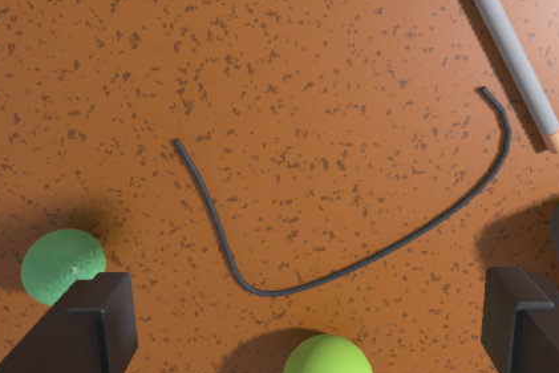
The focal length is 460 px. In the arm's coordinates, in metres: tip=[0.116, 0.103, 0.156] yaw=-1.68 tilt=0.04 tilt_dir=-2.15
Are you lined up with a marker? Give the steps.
Marker: at (509, 47)
Going straight down, the gripper lands at: (296, 160)
Offset right in the image ≈ 0.119 m
Offset up in the image ≈ 0.065 m
Image right, in the arm's axes = (cos(yaw), sin(yaw)) = (cos(-1.68), sin(-1.68)) = (-0.109, -0.994)
Image up, in the arm's axes = (-sin(yaw), cos(yaw)) = (0.994, -0.109)
Move = offset right × image right + offset up × image up = 0.119 × (-0.109, -0.994) + 0.065 × (0.994, -0.109) = (0.052, -0.125) m
New position = tip + move = (0.116, 0.103) + (0.052, -0.125) = (0.168, -0.022) m
Length of the move = √(0.052² + (-0.125)²) = 0.135 m
Lined up (within 0.02 m)? 0.135 ≥ 0.02, so no
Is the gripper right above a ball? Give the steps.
Ball: at (327, 365)
Going straight down, the gripper lands at: (296, 160)
Offset right in the image ≈ 0.014 m
Offset up in the image ≈ -0.110 m
Image right, in the arm's axes = (cos(yaw), sin(yaw)) = (cos(-1.68), sin(-1.68)) = (-0.109, -0.994)
Image up, in the arm's axes = (-sin(yaw), cos(yaw)) = (0.994, -0.109)
Move = offset right × image right + offset up × image up = 0.014 × (-0.109, -0.994) + (-0.110) × (0.994, -0.109) = (-0.111, -0.002) m
New position = tip + move = (0.116, 0.103) + (-0.111, -0.002) = (0.005, 0.101) m
Length of the move = √((-0.111)² + (-0.002)²) = 0.111 m
Lined up (within 0.02 m)? 0.111 ≥ 0.02, so no
